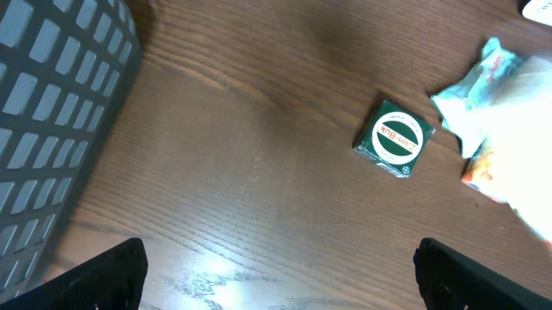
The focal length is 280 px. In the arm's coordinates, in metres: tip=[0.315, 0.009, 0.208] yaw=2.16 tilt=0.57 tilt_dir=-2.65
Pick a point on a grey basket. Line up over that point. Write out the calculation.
Grey basket: pixel (70, 46)
Going straight down, the gripper lands at: (264, 206)
Error right in the image ~ -0.138 m
Error up in the image ~ 0.119 m
Image right, in the arm's axes = (cos(yaw), sin(yaw)) = (cos(2.16), sin(2.16)) = (-0.556, 0.831)
Image up, in the arm's axes = (-sin(yaw), cos(yaw)) = (-0.831, -0.556)
Move = error right * image right + error up * image up = -0.138 * (-0.556, 0.831) + 0.119 * (-0.831, -0.556) = (-0.022, -0.181) m
Target = tip + move = (0.315, 0.009) + (-0.022, -0.181) = (0.293, -0.172) m
Distance to move = sqrt((-0.022)**2 + (-0.181)**2) = 0.182 m
Lined up to begin with (within 0.02 m)? 0.182 >= 0.02, so no
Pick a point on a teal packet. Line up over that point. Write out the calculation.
Teal packet: pixel (467, 97)
Going straight down, the gripper lands at: (264, 206)
Error right in the image ~ 0.218 m
Error up in the image ~ 0.119 m
Image right, in the arm's axes = (cos(yaw), sin(yaw)) = (cos(2.16), sin(2.16)) = (-0.556, 0.831)
Image up, in the arm's axes = (-sin(yaw), cos(yaw)) = (-0.831, -0.556)
Move = error right * image right + error up * image up = 0.218 * (-0.556, 0.831) + 0.119 * (-0.831, -0.556) = (-0.220, 0.115) m
Target = tip + move = (0.315, 0.009) + (-0.220, 0.115) = (0.095, 0.124) m
Distance to move = sqrt((-0.220)**2 + 0.115**2) = 0.248 m
Lined up to begin with (within 0.02 m)? 0.248 >= 0.02, so no
